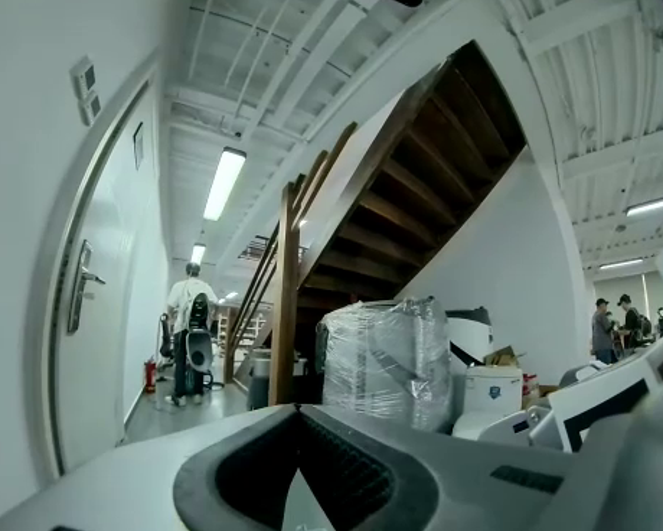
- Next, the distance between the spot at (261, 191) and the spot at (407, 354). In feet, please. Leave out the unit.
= 9.2
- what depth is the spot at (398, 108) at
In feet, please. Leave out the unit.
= 5.0
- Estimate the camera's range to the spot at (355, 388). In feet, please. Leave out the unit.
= 4.0
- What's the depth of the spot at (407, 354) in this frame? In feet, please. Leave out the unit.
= 3.9
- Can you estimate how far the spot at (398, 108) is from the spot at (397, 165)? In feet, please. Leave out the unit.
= 1.5
